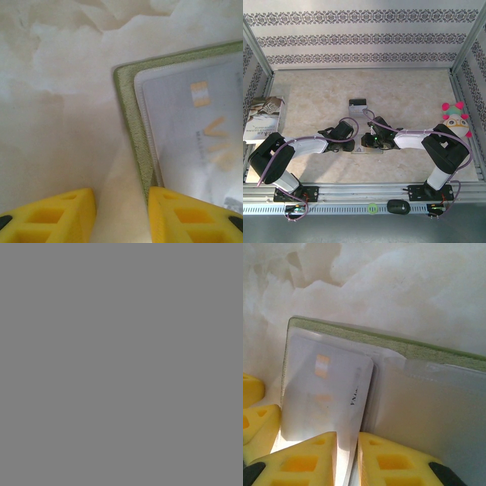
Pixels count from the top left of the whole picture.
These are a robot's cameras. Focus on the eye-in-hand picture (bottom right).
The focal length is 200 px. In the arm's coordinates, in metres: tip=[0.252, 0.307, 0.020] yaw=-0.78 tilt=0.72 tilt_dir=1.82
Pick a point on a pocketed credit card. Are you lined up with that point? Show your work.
Pocketed credit card: pixel (326, 390)
Where the gripper would land if lowered straight down: (355, 437)
Error right in the image ≈ -0.018 m
Error up in the image ≈ 0.021 m
Image right, in the arm's axes = (cos(yaw), sin(yaw)) = (cos(-0.78), sin(-0.78)) = (0.711, -0.703)
Image up, in the arm's axes = (-sin(yaw), cos(yaw)) = (0.703, 0.711)
Move = error right × image right + error up × image up = -0.018 × (0.711, -0.703) + 0.021 × (0.703, 0.711) = (0.002, 0.028) m
Target = tip + move = (0.252, 0.307) + (0.002, 0.028) = (0.254, 0.335) m
Length of the move = √(0.002² + 0.028²) = 0.028 m
Lined up (within 0.02 m)? 0.028 ≥ 0.02, so no
